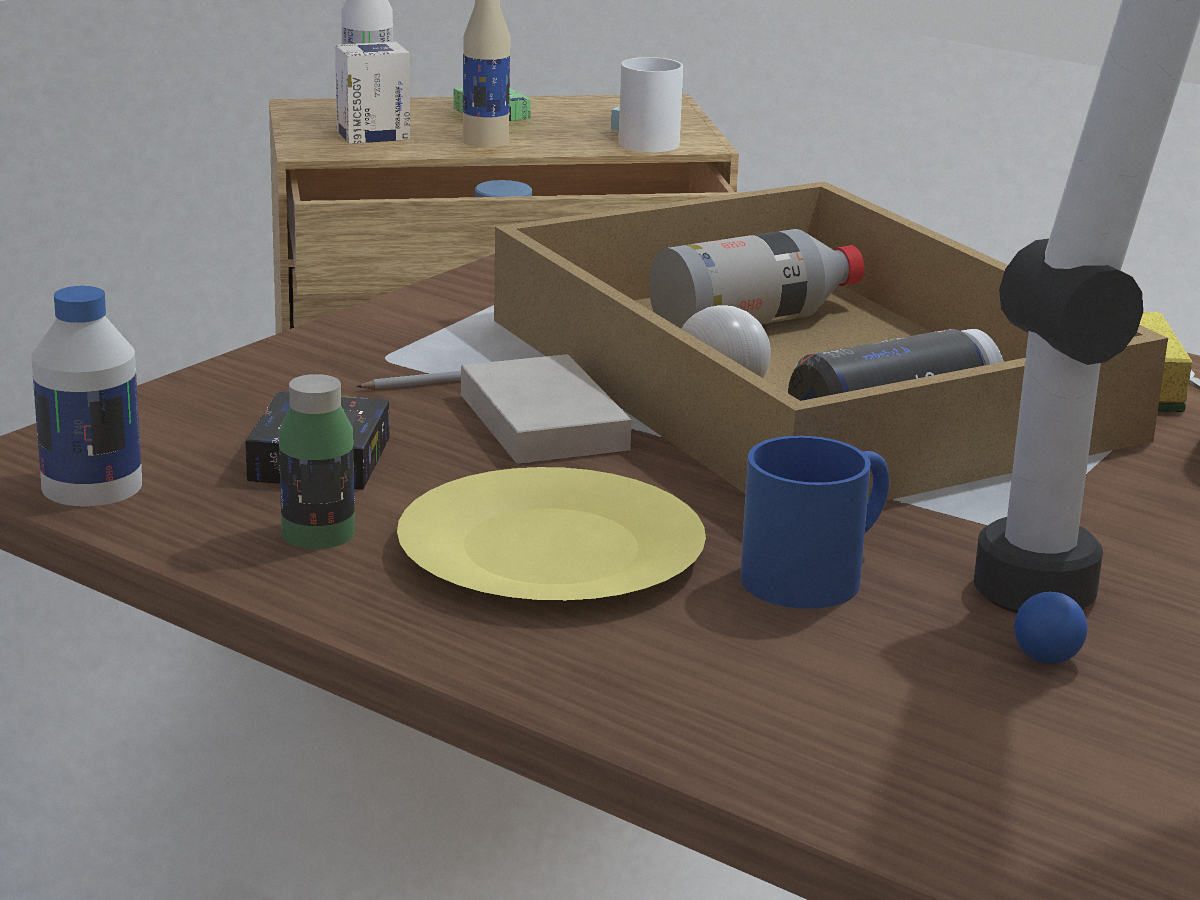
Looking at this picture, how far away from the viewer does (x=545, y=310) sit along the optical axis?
1.581m

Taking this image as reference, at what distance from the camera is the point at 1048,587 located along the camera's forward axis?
48.27 inches

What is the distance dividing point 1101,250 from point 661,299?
0.517 meters

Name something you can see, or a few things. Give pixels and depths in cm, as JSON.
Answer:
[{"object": "ball", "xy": [1050, 627], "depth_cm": 116.5}]

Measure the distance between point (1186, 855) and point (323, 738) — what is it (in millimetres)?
1804

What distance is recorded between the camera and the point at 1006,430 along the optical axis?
1.408 m

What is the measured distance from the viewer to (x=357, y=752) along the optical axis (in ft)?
8.787

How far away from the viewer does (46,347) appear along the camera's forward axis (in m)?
1.308

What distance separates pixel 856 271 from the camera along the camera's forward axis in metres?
1.679

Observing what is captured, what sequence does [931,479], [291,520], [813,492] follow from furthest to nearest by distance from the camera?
[931,479] > [291,520] > [813,492]

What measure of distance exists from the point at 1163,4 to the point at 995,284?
46.9 centimetres

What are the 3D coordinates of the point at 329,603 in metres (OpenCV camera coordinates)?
(-0.152, 0.086, 1.226)

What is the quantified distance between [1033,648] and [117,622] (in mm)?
2009

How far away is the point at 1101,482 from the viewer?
1.415 metres

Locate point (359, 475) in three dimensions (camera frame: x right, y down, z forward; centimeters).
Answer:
(-15.1, 1.6, 136.4)

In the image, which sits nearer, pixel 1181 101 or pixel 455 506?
pixel 455 506

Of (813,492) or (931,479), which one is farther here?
(931,479)

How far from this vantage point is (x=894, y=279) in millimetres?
1689
